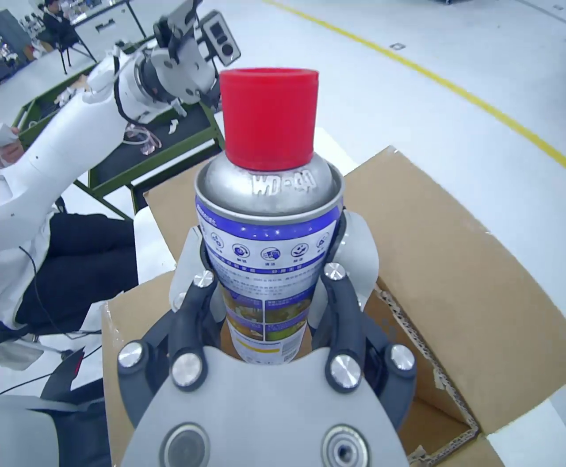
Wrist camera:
Query: I want to know how far the spot at pixel x=465, y=180 is from the camera. Roughly is fine.
Result: The scene depth at the spot at pixel x=465, y=180 is 108 centimeters.
Query: I want to know how far the spot at pixel x=464, y=88 is from the camera. Roughly is fine.
Result: The scene depth at the spot at pixel x=464, y=88 is 140 centimeters.
Query: I want to know how far the spot at pixel x=112, y=82 is from the camera. Roughly is fine.
Result: The scene depth at the spot at pixel x=112, y=82 is 29 centimeters.
Query: I want to know how far the spot at pixel x=262, y=120 is from the camera. Roughly is fine.
Result: The scene depth at the spot at pixel x=262, y=120 is 6 centimeters.
Query: I want to know how far the spot at pixel x=187, y=333 is from the camera. Roughly is fine.
Result: The scene depth at the spot at pixel x=187, y=333 is 7 centimeters.
Query: I want to know how far the spot at pixel x=51, y=321 is from the camera. Roughly is fine.
Result: The scene depth at the spot at pixel x=51, y=321 is 59 centimeters.
